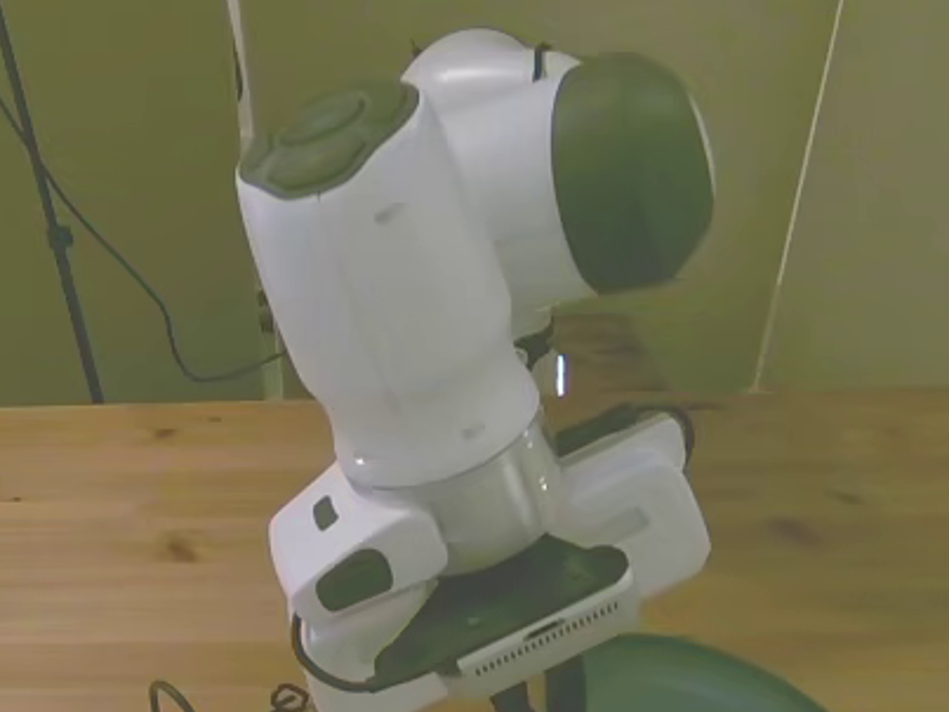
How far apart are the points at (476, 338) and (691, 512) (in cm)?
14.9
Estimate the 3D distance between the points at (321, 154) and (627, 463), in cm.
18.7
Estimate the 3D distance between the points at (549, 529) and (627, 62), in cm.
19.0
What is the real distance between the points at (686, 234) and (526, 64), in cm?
20.9
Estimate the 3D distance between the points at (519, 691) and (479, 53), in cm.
37.4
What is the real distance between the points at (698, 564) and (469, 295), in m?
0.188
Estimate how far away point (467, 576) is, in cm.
38.3
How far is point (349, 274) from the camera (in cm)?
30.4
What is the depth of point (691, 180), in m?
0.356
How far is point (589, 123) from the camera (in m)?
0.351
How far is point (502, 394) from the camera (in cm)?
34.5
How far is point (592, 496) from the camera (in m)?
0.393
